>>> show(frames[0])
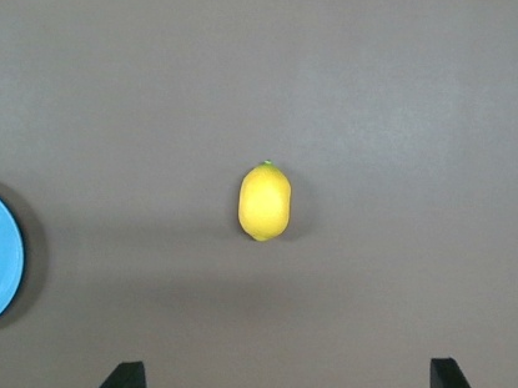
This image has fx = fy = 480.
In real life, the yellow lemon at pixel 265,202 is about 0.089 metres long.
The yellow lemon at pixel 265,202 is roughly 0.058 metres across.
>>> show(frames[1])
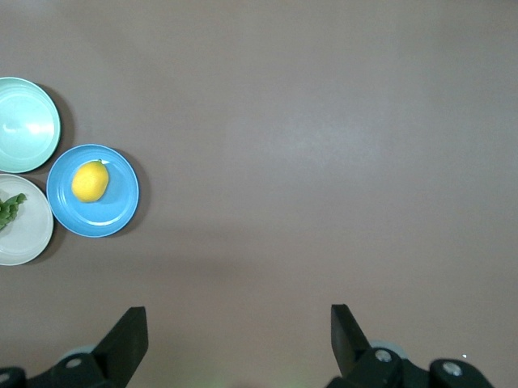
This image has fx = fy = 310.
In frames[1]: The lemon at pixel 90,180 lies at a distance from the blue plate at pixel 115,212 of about 0.088 metres.
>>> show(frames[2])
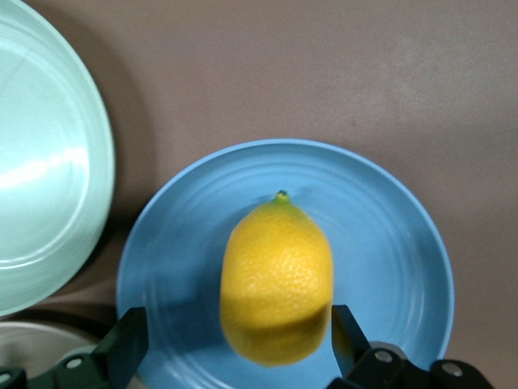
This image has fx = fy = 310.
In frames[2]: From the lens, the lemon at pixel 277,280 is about 0.143 metres away.
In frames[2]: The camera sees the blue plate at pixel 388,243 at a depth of 0.186 metres.
